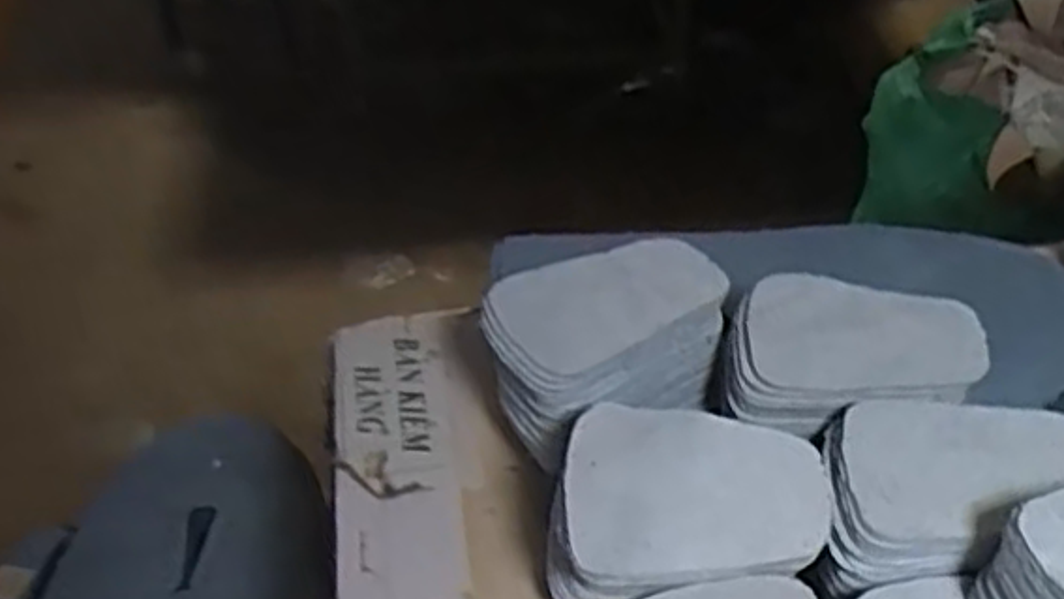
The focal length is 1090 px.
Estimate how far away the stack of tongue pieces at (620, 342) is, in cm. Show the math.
Edge pixels: (488, 349), (730, 283)
Physical span ≈ 10.9 cm
Span in the image = sqrt((730 - 488)^2 + (349 - 283)^2) = 251 px
Depth = focal length * physical span / span in the image = 1090 * 10.9 / 251 = 47.3 cm
